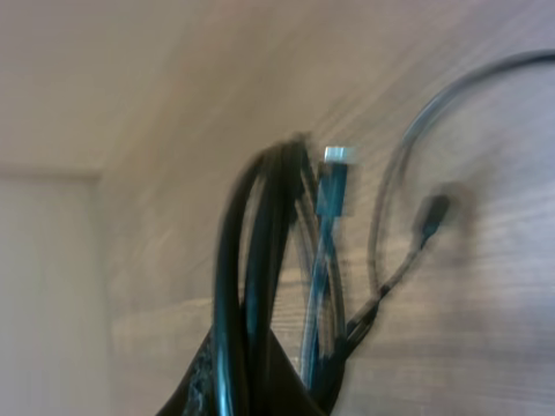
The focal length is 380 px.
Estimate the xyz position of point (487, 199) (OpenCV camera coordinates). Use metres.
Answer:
(0.127, -0.005, 0.235)

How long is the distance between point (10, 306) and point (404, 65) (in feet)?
3.06

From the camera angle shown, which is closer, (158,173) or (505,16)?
(505,16)

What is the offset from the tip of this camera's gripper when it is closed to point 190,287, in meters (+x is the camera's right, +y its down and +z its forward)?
(-0.123, 0.083, 0.456)

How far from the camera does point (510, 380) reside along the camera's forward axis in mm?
224

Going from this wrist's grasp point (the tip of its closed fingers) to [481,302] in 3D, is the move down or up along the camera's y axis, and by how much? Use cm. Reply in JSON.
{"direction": "down", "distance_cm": 2.3}

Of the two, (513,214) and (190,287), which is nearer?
(513,214)

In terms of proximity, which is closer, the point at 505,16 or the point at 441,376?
the point at 505,16

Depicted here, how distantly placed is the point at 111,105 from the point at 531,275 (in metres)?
0.69

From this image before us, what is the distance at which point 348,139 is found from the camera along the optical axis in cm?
32.1

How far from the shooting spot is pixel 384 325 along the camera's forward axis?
0.29m

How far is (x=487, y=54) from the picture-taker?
9.32 inches

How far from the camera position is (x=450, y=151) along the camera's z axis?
25.3cm

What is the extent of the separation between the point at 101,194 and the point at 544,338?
1.01m

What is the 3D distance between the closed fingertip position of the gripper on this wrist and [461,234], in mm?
198

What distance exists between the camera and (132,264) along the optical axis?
76.6 cm

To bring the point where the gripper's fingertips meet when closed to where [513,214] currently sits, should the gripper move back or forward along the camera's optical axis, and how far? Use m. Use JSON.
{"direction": "forward", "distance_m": 0.130}

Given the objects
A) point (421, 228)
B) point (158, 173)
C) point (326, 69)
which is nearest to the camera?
point (421, 228)

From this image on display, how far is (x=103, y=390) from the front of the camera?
879mm

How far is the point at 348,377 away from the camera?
0.32m

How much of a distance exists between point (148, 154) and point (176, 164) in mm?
138

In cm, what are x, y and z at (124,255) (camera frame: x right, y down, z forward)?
(-34.1, 10.6, 81.2)

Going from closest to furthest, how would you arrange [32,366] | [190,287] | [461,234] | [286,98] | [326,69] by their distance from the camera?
[461,234] → [326,69] → [286,98] → [190,287] → [32,366]

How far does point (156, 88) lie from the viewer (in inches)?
26.19

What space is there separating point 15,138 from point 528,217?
0.86 meters

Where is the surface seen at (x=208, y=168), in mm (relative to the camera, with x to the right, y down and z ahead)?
(-96, -55, 512)

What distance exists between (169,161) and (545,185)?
1.730 feet
